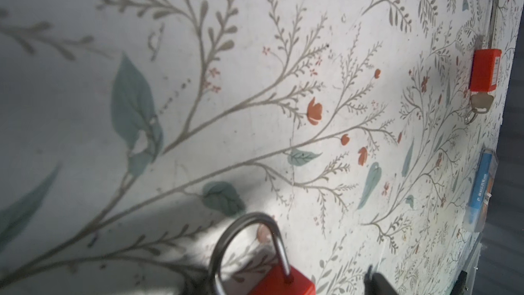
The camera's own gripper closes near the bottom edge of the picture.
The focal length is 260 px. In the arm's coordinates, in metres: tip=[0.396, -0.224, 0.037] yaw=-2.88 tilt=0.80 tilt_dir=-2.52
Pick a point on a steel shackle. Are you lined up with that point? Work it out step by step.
Steel shackle: pixel (242, 249)
Where the gripper would land if lowered straight down: (252, 261)
Error right in the picture ≈ -0.004 m
Error up in the picture ≈ 0.007 m
Picture right, in the arm's axes = (cos(yaw), sin(yaw)) = (cos(-2.88), sin(-2.88)) = (-0.966, -0.259)
Picture up, in the arm's axes = (-sin(yaw), cos(yaw)) = (0.259, -0.966)
Move = error right · picture right + error up · picture up = -0.004 · (-0.966, -0.259) + 0.007 · (0.259, -0.966) = (0.006, -0.006) m
New position = tip + move = (0.396, -0.224) + (0.006, -0.006) = (0.402, -0.230) m
Length of the move = √(0.006² + (-0.006)²) = 0.008 m
Lined up (within 0.02 m)? 0.008 < 0.02, so yes
